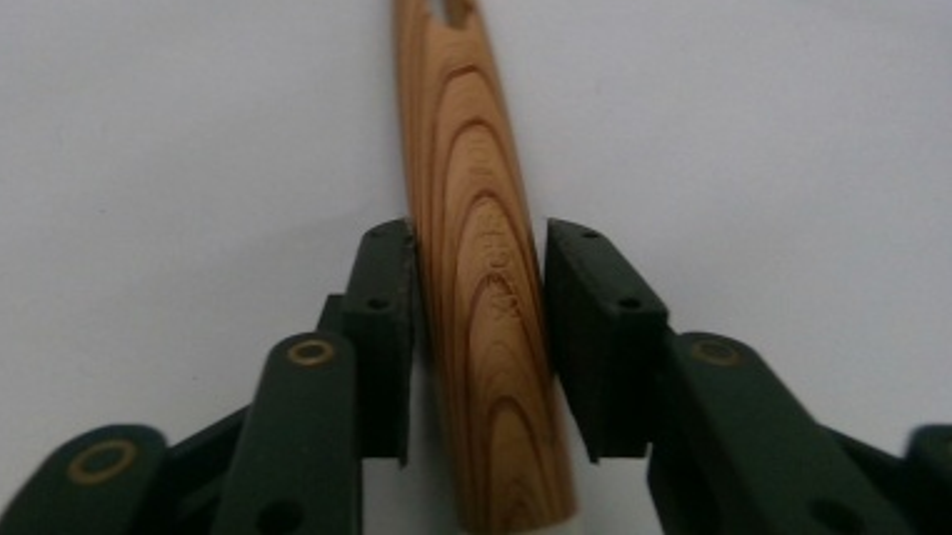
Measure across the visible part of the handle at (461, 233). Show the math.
Real span ≈ 1.9 cm
Edges: (417, 241), (528, 223)
Apparent span = √((528 − 417)² + (241 − 223)²) = 112 px
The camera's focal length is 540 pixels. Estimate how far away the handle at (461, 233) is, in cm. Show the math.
Depth = focal length × real span / apparent span = 540 × 1.9 / 112 = 9.2 cm
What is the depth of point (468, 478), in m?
0.080
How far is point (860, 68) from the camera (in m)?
0.124
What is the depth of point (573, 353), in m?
0.082
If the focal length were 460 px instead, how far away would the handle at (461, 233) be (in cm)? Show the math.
Depth = focal length × real span / apparent span = 460 × 1.9 / 112 = 7.8 cm
